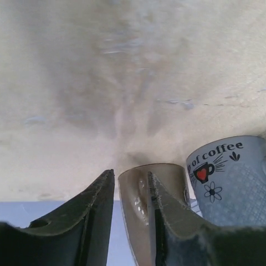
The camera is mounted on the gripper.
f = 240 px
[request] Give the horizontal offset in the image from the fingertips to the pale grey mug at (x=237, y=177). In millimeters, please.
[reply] right 76 mm
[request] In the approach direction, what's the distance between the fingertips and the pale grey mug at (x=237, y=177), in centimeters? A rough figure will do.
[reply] 1 cm
